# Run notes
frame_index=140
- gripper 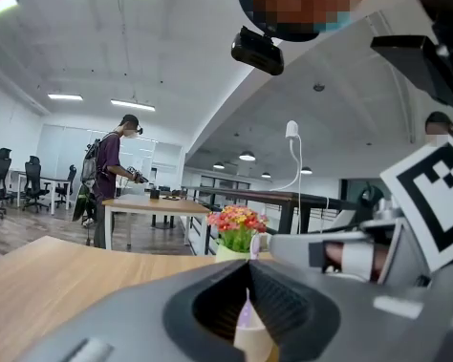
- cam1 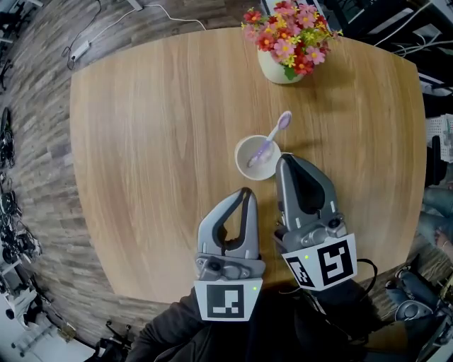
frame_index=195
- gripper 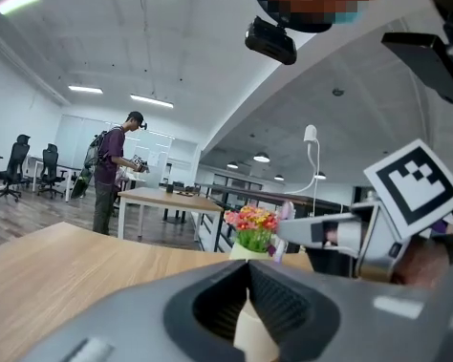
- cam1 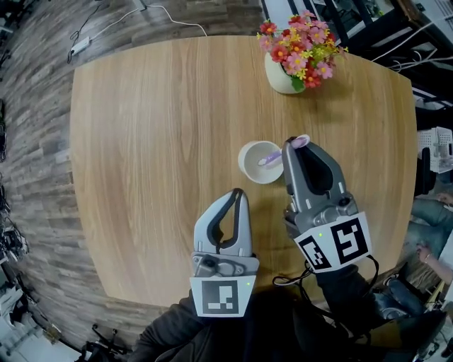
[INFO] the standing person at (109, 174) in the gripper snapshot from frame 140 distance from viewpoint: 1.32 m
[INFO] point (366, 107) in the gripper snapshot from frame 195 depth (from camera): 2.28 m
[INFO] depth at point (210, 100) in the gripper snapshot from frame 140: 3.99 m
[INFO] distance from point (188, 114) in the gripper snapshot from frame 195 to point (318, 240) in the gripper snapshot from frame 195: 5.48 m
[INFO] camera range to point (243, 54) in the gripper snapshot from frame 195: 2.30 m
